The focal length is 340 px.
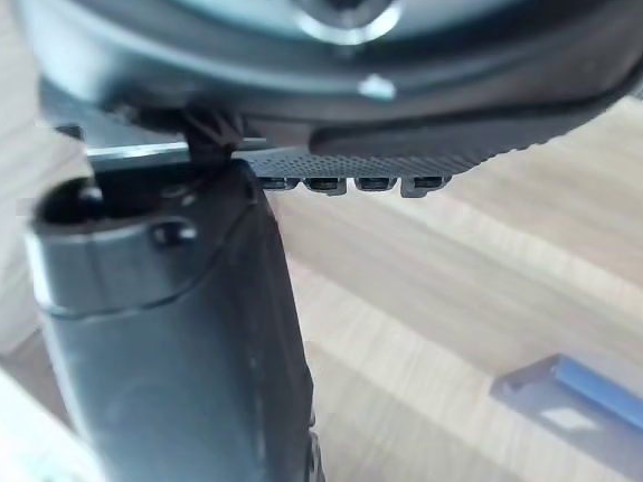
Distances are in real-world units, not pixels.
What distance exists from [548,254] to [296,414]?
495mm

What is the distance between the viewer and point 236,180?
57 mm

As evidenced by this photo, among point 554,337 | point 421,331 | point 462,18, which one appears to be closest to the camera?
point 462,18

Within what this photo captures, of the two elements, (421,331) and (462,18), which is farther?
(421,331)

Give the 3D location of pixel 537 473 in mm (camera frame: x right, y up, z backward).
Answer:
(227, -244, -339)

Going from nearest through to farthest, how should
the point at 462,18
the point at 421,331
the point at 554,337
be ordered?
the point at 462,18, the point at 554,337, the point at 421,331

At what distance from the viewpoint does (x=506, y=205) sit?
46.3 centimetres

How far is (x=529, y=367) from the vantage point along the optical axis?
35.9cm

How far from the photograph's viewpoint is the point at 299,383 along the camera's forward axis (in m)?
0.07

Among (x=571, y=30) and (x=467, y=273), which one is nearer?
(x=571, y=30)

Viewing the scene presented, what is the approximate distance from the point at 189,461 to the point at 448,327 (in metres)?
0.39

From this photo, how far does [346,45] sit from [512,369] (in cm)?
43.0

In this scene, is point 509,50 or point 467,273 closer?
point 509,50

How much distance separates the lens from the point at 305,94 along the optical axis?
4.7cm

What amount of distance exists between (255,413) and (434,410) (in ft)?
1.26

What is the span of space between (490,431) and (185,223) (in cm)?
43.2

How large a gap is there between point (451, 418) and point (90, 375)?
41.2 centimetres

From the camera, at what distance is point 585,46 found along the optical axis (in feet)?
0.14

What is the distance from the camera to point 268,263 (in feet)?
0.20

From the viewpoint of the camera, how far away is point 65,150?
0.994ft

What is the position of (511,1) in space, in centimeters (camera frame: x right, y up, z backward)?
(2.1, 2.7, -3.9)

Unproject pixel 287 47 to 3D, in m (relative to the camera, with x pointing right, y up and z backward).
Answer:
(-0.004, 0.023, -0.042)

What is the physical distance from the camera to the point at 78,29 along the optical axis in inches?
1.64
